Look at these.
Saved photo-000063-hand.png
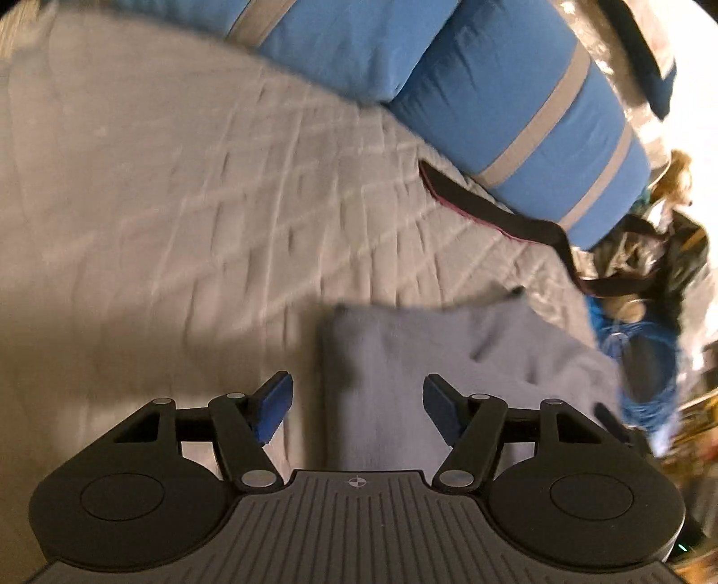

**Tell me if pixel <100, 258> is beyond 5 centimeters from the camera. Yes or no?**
Yes.

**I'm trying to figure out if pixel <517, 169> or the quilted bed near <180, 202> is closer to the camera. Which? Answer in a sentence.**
Pixel <517, 169> and the quilted bed near <180, 202> differ in depth, and the closer of them is the quilted bed near <180, 202>.

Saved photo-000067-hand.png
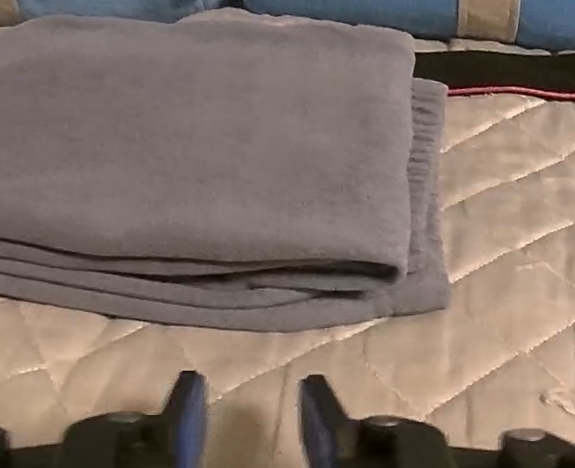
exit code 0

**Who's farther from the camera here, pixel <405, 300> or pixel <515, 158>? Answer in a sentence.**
Seen from the camera, of pixel <405, 300> and pixel <515, 158> the further one is pixel <515, 158>.

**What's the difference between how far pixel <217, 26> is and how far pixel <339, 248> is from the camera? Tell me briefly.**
The range offset of pixel <217, 26> beyond pixel <339, 248> is 13.5 centimeters.

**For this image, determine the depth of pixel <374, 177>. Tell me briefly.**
Measured from the camera, pixel <374, 177> is 23.4 centimeters away.

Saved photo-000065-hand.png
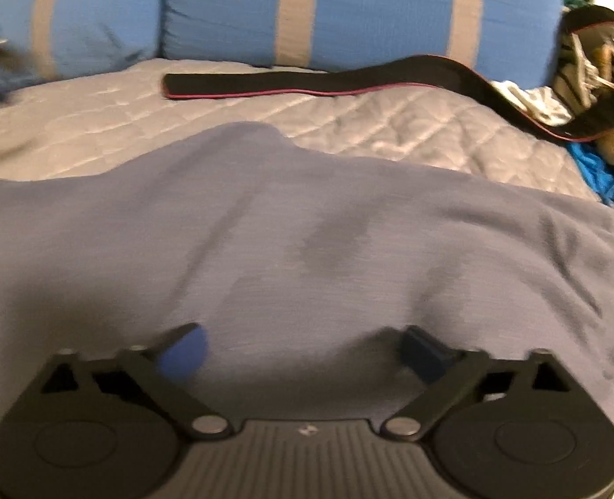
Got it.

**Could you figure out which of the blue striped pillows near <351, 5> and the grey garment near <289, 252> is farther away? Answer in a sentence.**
Checking the blue striped pillows near <351, 5> against the grey garment near <289, 252>, the farther from the camera turns out to be the blue striped pillows.

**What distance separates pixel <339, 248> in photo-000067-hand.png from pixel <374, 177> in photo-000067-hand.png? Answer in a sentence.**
The distance of pixel <339, 248> in photo-000067-hand.png from pixel <374, 177> in photo-000067-hand.png is about 4.0 centimeters.

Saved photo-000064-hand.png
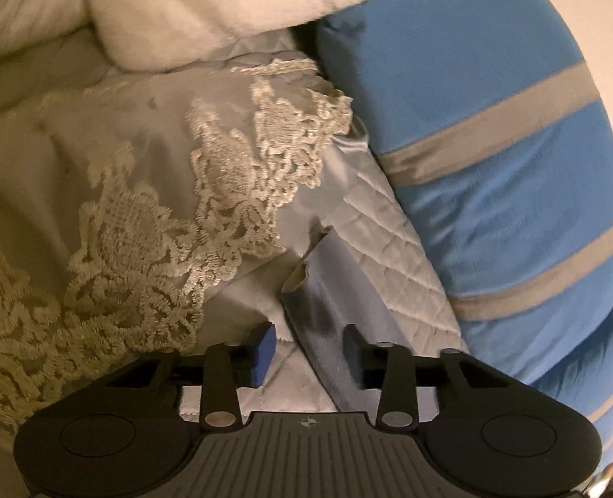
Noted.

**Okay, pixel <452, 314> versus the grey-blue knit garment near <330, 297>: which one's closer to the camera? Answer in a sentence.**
Between pixel <452, 314> and the grey-blue knit garment near <330, 297>, the one more in the foreground is the grey-blue knit garment near <330, 297>.

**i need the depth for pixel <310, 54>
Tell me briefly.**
The z-distance from the camera to pixel <310, 54> is 27.3 centimeters.

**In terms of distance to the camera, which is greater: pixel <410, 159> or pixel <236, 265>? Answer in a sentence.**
Of pixel <410, 159> and pixel <236, 265>, the camera is farther from pixel <410, 159>.

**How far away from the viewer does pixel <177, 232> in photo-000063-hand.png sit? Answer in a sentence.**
The range from the camera to pixel <177, 232> in photo-000063-hand.png is 16.7 centimeters.

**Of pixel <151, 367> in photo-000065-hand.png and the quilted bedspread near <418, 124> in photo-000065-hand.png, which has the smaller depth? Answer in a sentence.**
Checking pixel <151, 367> in photo-000065-hand.png against the quilted bedspread near <418, 124> in photo-000065-hand.png, the one with less depth is pixel <151, 367> in photo-000065-hand.png.

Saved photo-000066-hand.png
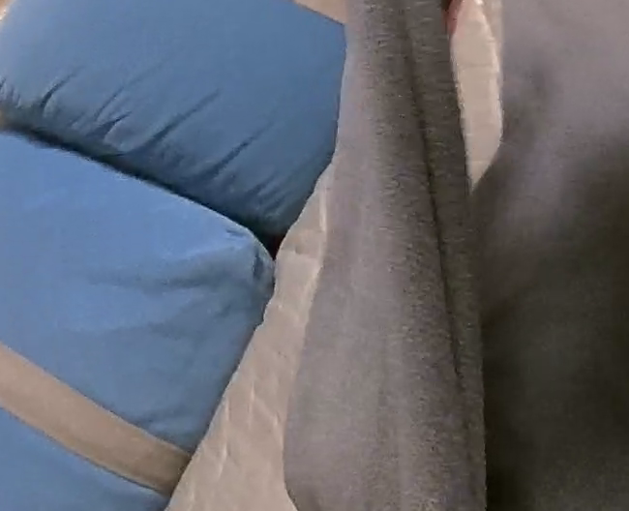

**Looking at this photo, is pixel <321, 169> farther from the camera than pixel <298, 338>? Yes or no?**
Yes.

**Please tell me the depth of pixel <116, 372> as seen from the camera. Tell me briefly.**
Looking through the camera, pixel <116, 372> is about 53.3 centimeters away.

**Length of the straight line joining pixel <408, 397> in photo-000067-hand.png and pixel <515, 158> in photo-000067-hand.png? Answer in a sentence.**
distance from pixel <408, 397> in photo-000067-hand.png to pixel <515, 158> in photo-000067-hand.png is roughly 17.8 centimeters

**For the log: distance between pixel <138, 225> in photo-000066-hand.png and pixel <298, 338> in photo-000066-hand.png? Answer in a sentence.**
The distance of pixel <138, 225> in photo-000066-hand.png from pixel <298, 338> in photo-000066-hand.png is about 17.8 centimeters.

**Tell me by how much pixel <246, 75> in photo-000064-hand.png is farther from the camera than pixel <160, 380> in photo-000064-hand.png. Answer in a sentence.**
From the viewpoint, pixel <246, 75> in photo-000064-hand.png is farther than pixel <160, 380> in photo-000064-hand.png by approximately 9.9 centimeters.

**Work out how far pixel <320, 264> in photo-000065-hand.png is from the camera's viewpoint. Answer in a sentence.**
Seen from the camera, pixel <320, 264> in photo-000065-hand.png lies at a depth of 16.5 centimeters.

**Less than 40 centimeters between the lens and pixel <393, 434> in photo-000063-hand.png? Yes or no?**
Yes.

